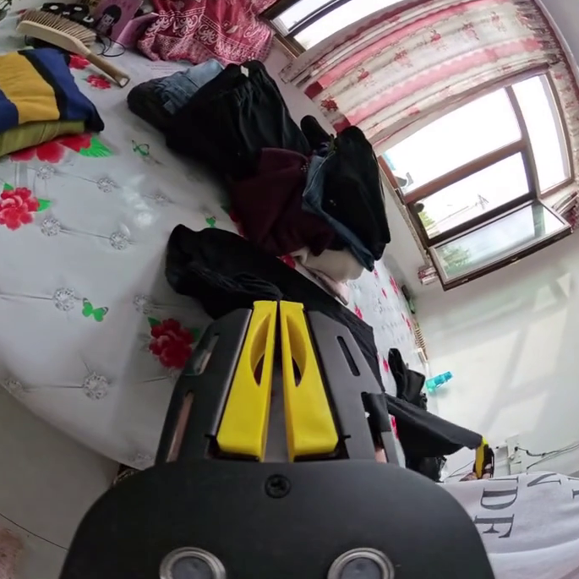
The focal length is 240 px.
**closest to cam between the point at 472,390 and the point at 139,213?**
The point at 139,213.

**closest to cam between the point at 96,245 and the point at 129,196?**
The point at 96,245.

**closest to cam between the point at 376,288 and the point at 399,315?**
The point at 376,288.

